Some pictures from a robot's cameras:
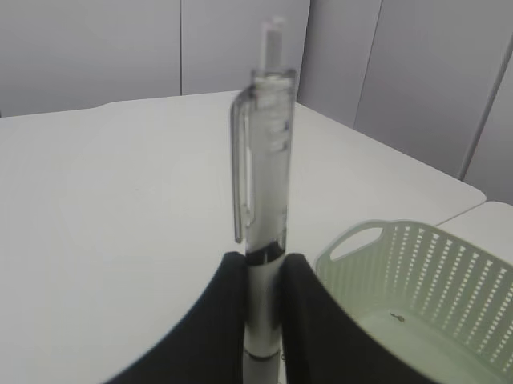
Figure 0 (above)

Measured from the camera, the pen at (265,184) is 10.2cm away.
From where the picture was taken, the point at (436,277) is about 35.7cm away.
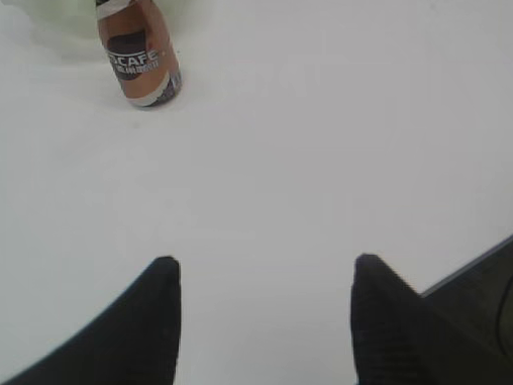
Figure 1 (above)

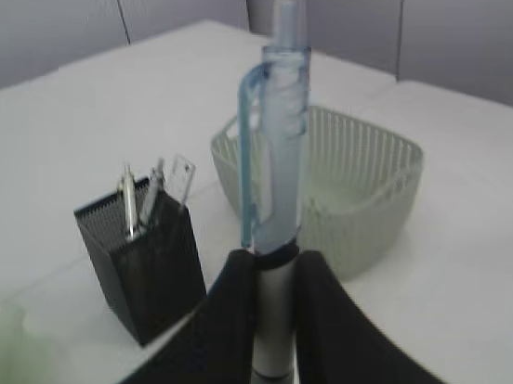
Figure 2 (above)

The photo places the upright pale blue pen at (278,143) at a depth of 9.7cm.
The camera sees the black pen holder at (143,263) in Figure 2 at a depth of 37.4cm.
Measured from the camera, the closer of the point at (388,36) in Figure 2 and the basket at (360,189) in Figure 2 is the basket at (360,189) in Figure 2.
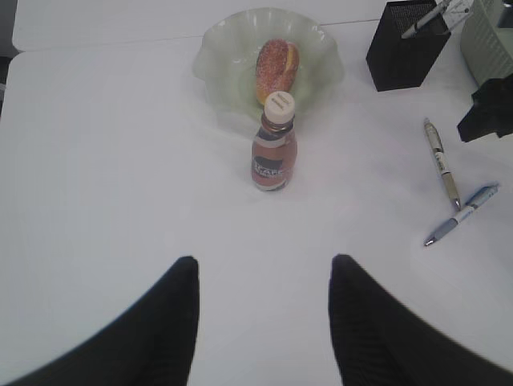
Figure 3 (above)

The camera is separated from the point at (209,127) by 58.9cm.
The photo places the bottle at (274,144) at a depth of 45.0cm.
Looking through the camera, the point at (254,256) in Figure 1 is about 37.9cm away.
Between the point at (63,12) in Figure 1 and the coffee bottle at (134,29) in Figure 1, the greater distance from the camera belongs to the point at (63,12) in Figure 1.
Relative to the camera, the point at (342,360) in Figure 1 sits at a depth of 33.4cm.
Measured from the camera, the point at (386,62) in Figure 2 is 103.2cm away.
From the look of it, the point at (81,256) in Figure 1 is 39.3cm from the camera.
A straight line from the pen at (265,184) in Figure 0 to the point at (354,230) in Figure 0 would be 23.7cm long.
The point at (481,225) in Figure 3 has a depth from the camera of 53.1cm.
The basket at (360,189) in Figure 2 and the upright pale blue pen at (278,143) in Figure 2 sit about 46.2cm from each other.
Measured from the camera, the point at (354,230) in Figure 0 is 32.3cm away.
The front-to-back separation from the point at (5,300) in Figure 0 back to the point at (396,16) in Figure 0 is 56.9cm.
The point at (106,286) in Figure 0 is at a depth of 37.4cm.
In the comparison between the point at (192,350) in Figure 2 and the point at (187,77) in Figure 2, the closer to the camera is the point at (192,350) in Figure 2.
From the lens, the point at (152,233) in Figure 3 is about 51.6cm away.
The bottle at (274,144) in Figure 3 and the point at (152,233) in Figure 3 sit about 20.3cm from each other.
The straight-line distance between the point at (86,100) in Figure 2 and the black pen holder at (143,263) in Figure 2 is 57.5cm.
